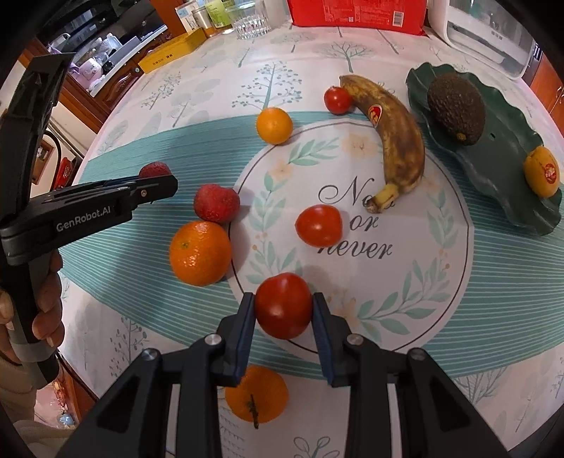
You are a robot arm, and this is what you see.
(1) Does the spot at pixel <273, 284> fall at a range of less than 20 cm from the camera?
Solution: Yes
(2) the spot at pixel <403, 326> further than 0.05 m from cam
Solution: Yes
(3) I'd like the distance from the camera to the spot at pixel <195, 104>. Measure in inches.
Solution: About 9.2 in
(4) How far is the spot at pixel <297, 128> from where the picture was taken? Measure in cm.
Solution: About 18.1 cm
